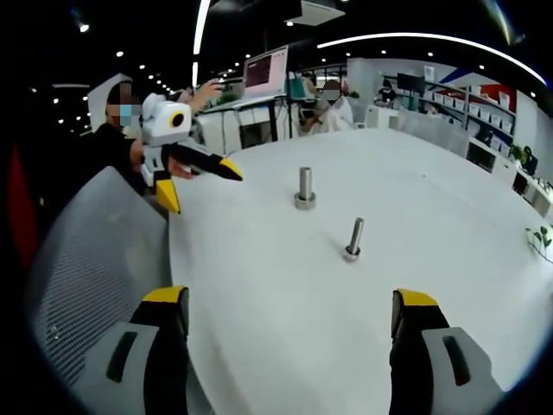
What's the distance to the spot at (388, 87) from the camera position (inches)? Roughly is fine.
110 in
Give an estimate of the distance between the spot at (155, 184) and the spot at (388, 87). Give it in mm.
4423 mm
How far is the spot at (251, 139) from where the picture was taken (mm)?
2167 mm
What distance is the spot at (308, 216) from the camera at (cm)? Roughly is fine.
28 cm
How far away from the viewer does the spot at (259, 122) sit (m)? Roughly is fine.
2.01 m
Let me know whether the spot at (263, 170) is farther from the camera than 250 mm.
yes
